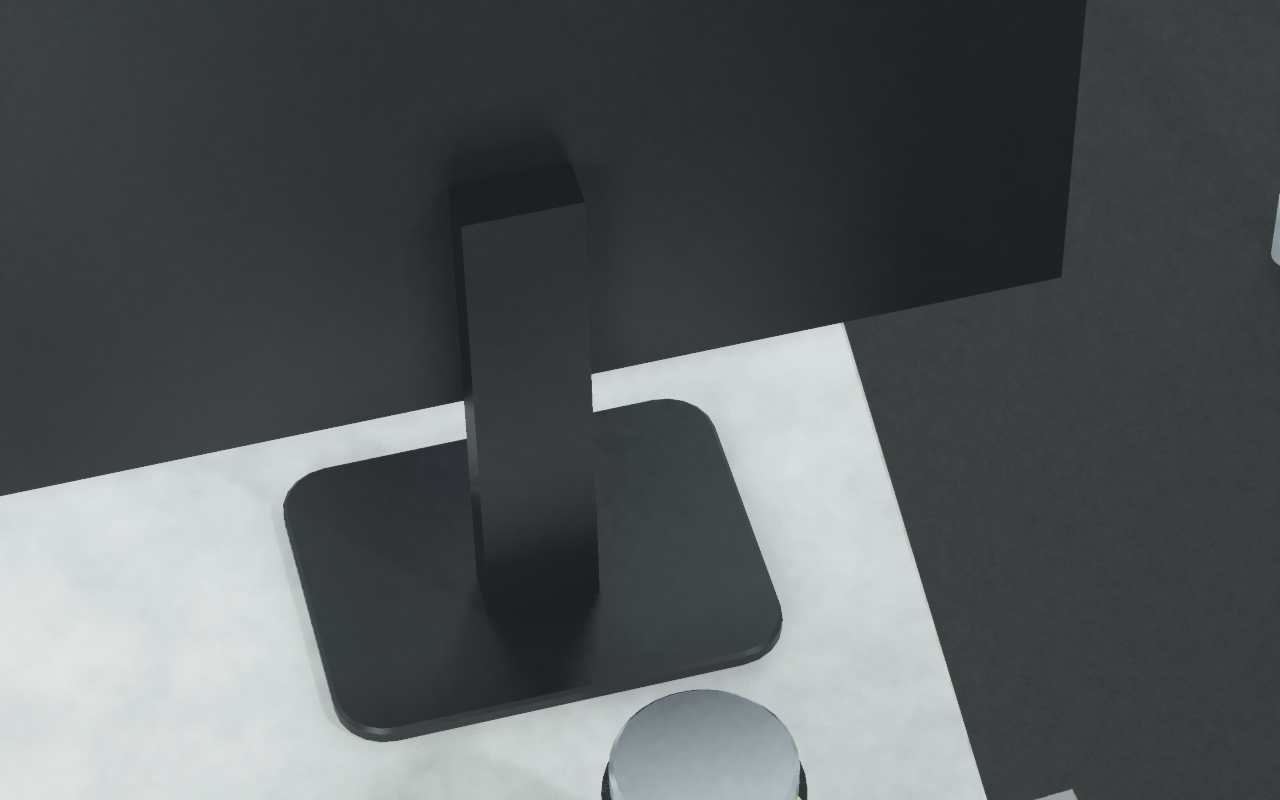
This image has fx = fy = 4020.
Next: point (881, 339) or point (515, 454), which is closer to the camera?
point (515, 454)
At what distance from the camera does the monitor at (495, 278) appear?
1.8 meters
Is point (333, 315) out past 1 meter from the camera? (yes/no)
yes
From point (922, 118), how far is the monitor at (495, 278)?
0.2 meters
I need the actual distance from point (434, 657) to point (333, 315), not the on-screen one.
0.2 meters
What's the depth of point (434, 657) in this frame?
1.9 meters
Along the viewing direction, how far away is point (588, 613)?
1.9 meters
